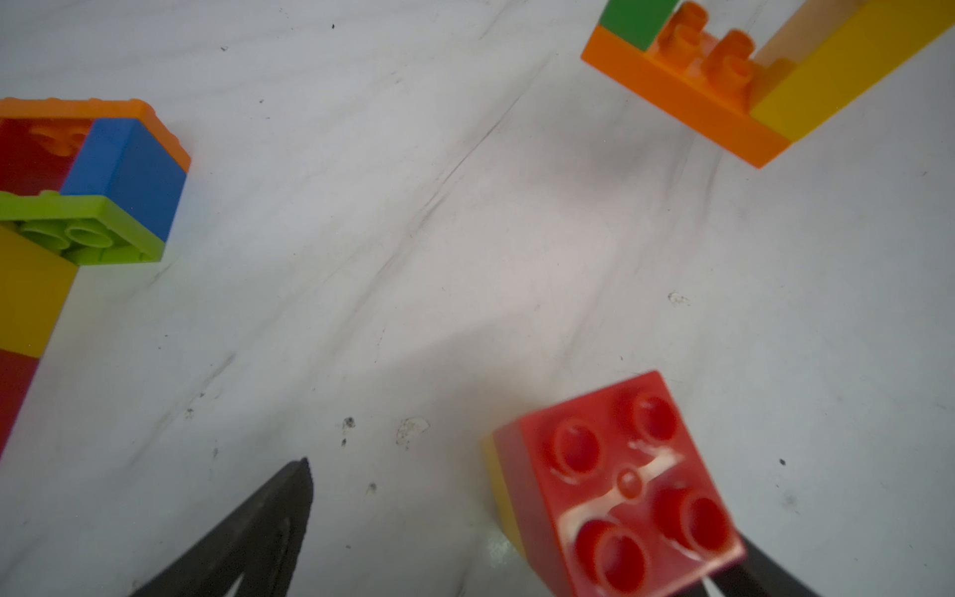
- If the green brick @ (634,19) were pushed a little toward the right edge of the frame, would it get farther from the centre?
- Yes
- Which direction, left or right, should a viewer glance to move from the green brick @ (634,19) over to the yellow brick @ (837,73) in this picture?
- Right
